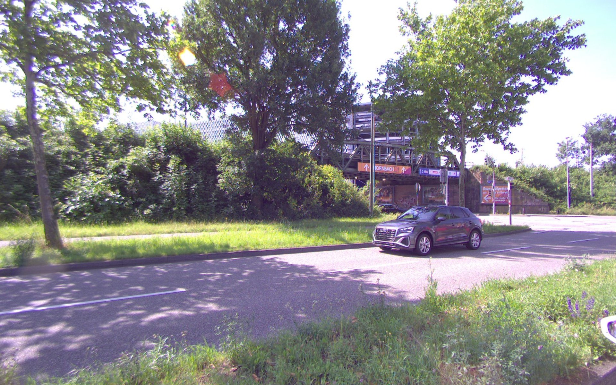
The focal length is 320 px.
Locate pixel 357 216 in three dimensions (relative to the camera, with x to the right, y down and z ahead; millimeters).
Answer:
(3649, 1626, 24552)

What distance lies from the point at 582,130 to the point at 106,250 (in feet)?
272

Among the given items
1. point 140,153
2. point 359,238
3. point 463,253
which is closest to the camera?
point 463,253

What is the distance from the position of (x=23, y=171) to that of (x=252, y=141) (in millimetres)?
13243

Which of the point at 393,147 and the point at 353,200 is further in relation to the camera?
the point at 393,147

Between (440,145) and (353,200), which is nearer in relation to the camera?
(440,145)

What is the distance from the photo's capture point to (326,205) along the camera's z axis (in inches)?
999

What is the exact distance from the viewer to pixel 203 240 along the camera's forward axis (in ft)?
32.7

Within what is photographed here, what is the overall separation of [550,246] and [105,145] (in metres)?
26.0

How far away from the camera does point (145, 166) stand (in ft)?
67.8

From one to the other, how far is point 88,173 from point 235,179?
8822 mm

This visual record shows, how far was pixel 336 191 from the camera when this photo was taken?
25740 mm

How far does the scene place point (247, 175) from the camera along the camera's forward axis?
20.9 m

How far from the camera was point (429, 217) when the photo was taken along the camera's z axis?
1055 cm

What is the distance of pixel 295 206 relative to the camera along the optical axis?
24.4 metres

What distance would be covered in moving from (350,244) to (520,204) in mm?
44438

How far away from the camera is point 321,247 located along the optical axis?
10.6m

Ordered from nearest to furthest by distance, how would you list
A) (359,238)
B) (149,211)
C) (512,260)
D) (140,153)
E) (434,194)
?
(512,260), (359,238), (149,211), (140,153), (434,194)

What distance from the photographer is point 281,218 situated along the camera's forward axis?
2272cm

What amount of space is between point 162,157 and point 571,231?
1002 inches

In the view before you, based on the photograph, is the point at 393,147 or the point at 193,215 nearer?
the point at 193,215

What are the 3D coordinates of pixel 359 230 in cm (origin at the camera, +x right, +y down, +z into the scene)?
(194, 136, 1258)

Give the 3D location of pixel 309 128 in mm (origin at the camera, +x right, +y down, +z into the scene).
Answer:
(-54, -4526, 22379)
